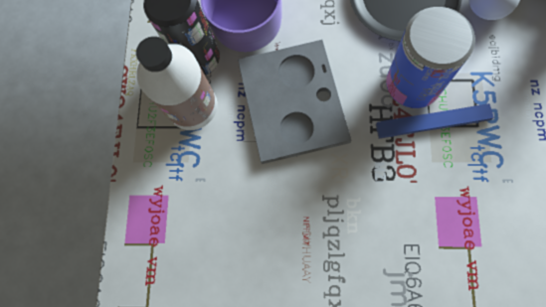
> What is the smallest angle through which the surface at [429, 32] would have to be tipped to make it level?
About 0°.
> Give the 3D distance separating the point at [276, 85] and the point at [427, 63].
About 7 inches.
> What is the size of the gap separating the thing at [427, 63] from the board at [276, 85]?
About 2 inches.
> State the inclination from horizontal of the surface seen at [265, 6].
About 0°.
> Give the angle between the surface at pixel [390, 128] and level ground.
About 1°.
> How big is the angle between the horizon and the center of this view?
About 76°.
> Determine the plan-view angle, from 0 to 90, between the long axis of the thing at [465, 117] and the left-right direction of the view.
About 9°.
